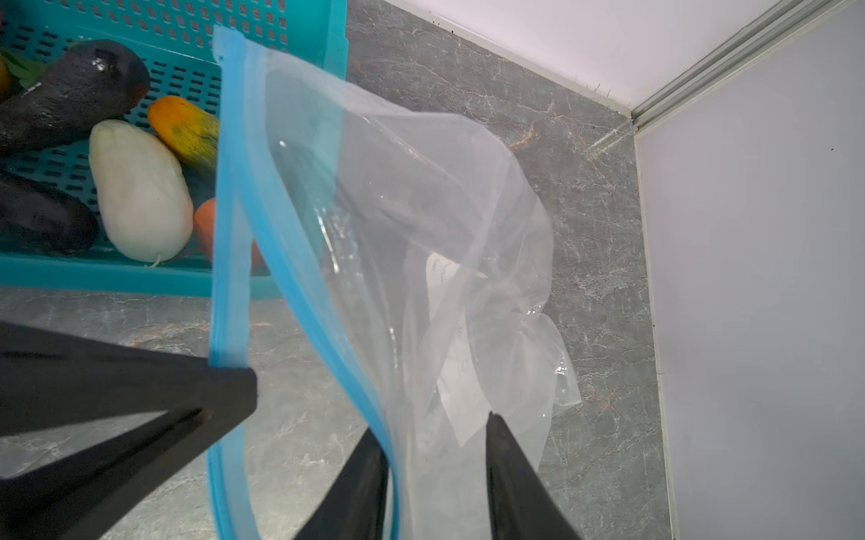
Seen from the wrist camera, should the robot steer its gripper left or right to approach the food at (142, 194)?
Left

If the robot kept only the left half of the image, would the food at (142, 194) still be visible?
Yes

